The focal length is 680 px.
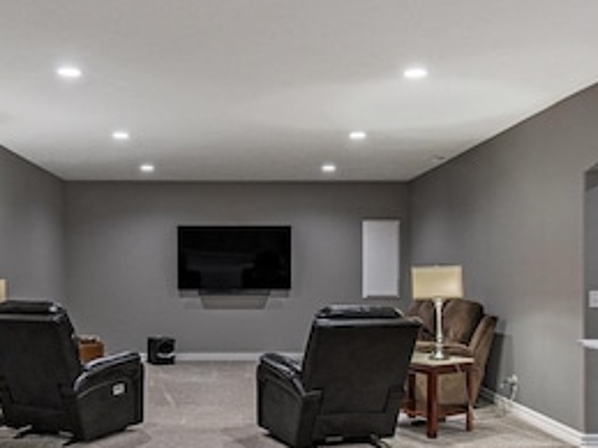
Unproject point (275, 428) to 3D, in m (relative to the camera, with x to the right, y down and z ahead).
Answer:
(-0.19, 1.57, 5.10)

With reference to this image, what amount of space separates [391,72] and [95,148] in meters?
3.79

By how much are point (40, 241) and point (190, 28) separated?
5359 mm

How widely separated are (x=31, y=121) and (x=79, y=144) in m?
1.07

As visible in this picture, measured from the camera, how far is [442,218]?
28.2 feet

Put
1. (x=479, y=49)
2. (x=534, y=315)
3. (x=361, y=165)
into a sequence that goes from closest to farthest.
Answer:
(x=479, y=49), (x=534, y=315), (x=361, y=165)

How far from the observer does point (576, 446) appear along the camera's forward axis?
5.20 m

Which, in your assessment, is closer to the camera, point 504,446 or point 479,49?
point 479,49

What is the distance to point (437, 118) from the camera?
6102mm

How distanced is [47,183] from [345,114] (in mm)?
4675

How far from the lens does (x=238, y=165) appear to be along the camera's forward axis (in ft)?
27.8

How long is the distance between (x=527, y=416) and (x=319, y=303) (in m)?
4.32

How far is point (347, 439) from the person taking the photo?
202 inches

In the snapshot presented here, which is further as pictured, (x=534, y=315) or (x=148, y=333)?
(x=148, y=333)

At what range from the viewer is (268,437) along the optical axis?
5.24m

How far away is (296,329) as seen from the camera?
9810 millimetres

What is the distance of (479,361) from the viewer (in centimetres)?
636

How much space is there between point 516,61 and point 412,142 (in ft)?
8.69

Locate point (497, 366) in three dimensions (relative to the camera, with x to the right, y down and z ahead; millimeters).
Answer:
(1906, 1402, 6729)

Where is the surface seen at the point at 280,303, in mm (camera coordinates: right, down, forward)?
(-298, 1178, 9815)

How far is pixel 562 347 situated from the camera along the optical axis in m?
5.53

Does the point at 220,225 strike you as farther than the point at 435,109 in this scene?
Yes

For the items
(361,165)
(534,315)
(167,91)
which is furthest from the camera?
(361,165)
